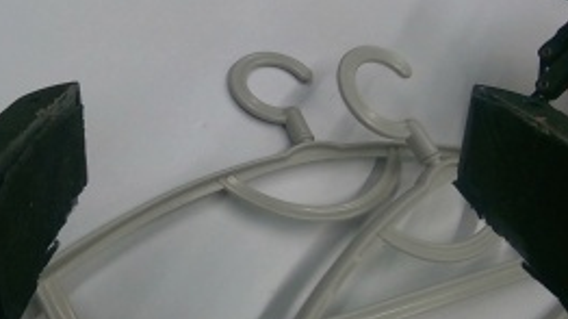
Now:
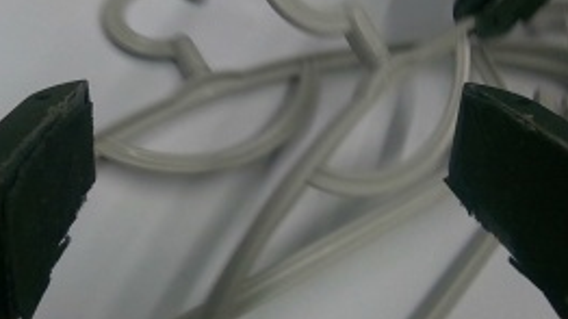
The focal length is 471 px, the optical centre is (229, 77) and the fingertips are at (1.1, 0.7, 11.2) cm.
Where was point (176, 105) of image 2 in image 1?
[284, 161]
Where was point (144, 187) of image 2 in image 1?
[256, 224]
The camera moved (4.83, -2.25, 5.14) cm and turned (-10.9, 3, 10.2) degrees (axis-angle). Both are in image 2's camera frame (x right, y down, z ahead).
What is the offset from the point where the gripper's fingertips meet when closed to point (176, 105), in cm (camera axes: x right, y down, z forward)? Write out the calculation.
In image 1: (284, 161)
Lens distortion: small
With the camera's turn undone = (284, 161) rotated by (10.9, -3, -10.2) degrees = (264, 62)
Disparity in x = 264 − 176 = 88 px
Pixels from centre = 264 − 229 = 35 px
Depth = (focal length × move right − pixels from centre × move ahead) ÷ disparity = (471 × 4.83 − 35 × 5.14) ÷ 88 = (2274.93 − 179.9) ÷ 88 = 2095.03 ÷ 88 = 23.8 cm
Right of the camera = (x − centre x) × depth ÷ focal length = (176 − 229) × 23.8 ÷ 471 = -2.7 cm
Down from the camera = (y − centre y) × depth ÷ focal length = (105 − 77) × 23.8 ÷ 471 = 1.4 cm
From the fingertips = (right, down, depth) − fingertips = (-2.7, 1.4, 23.8) − (1.1, 0.7, 11.2) = (-3.8, 0.7, 12.6) cm
Between the fingers? no
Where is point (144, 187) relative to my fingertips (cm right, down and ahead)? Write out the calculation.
In image 1: (256, 224)
Lens distortion: small
With the camera's turn undone = (256, 224) rotated by (10.9, -3, -10.2) degrees = (248, 126)
Disparity in x = 248 − 144 = 104 px
Pixels from centre = 248 − 229 = 19 px
Depth = (focal length × move right − pixels from centre × move ahead) ÷ disparity = (471 × 4.83 − 19 × 5.14) ÷ 104 = (2274.93 − 97.66) ÷ 104 = 2177.27 ÷ 104 = 20.9 cm
Right of the camera = (x − centre x) × depth ÷ focal length = (144 − 229) × 20.9 ÷ 471 = -3.8 cm
Down from the camera = (y − centre y) × depth ÷ focal length = (187 − 77) × 20.9 ÷ 471 = 4.9 cm
From the fingertips = (right, down, depth) − fingertips = (-3.8, 4.9, 20.9) − (1.1, 0.7, 11.2) = (-4.9, 4.2, 9.7) cm
Between the fingers? no
